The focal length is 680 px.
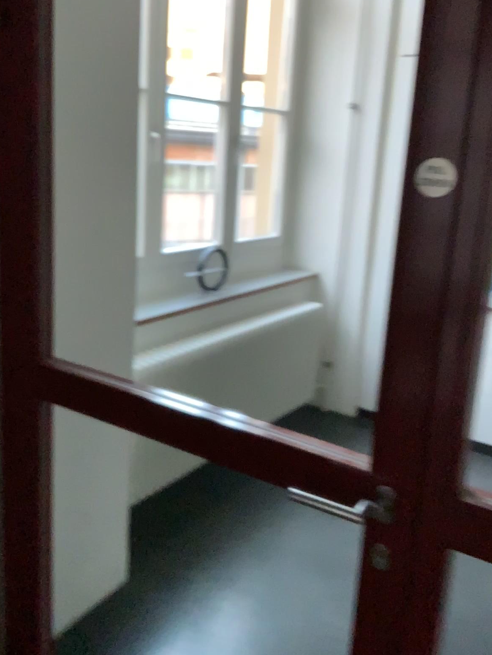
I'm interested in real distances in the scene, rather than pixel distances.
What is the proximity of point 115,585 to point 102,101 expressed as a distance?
5.64ft

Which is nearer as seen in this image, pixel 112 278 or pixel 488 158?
pixel 488 158

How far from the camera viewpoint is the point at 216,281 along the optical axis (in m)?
3.67

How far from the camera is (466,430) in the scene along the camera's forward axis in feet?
3.62

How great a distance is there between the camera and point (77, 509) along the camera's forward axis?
232 cm

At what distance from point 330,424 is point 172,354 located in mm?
1402

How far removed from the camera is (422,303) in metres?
1.08

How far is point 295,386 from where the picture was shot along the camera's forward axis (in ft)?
12.7

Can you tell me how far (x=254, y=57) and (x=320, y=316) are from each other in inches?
64.5

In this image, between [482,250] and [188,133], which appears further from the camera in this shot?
[188,133]

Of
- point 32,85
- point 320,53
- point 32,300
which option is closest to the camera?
point 32,85

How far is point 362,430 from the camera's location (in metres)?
3.89

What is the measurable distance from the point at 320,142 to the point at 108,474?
244 centimetres

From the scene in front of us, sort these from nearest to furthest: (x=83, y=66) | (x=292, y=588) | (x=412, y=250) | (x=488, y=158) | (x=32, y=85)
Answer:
(x=488, y=158) < (x=412, y=250) < (x=32, y=85) < (x=83, y=66) < (x=292, y=588)

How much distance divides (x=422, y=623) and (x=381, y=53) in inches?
126

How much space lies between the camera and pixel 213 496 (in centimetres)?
319

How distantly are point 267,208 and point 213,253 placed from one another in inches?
24.6

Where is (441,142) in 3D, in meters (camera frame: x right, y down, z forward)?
(0.30, -0.28, 1.02)

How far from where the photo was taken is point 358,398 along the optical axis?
407 cm

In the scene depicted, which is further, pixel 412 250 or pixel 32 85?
pixel 32 85

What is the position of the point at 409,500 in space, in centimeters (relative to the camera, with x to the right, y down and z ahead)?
(28, 29, 116)

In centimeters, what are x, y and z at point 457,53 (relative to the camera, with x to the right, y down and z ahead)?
(31, -40, 98)

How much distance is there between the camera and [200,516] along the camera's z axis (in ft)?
9.98
